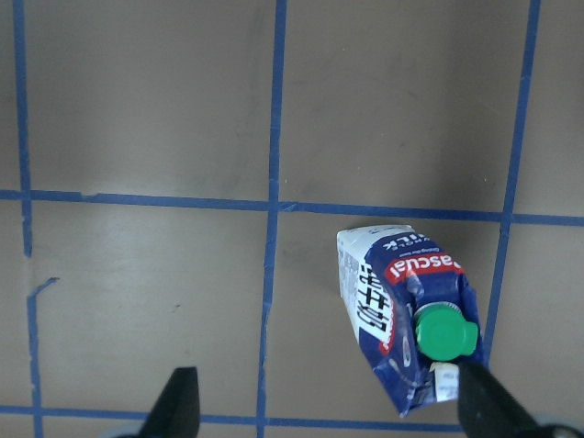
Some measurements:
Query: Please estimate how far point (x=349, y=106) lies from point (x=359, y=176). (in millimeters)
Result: 68 mm
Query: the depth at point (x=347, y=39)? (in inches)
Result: 15.7 in
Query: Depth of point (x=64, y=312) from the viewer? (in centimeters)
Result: 44.7 cm
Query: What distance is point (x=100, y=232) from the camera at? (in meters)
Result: 0.432 m
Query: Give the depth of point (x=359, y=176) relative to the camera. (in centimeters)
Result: 42.3 cm
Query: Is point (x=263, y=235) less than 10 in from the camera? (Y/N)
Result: N
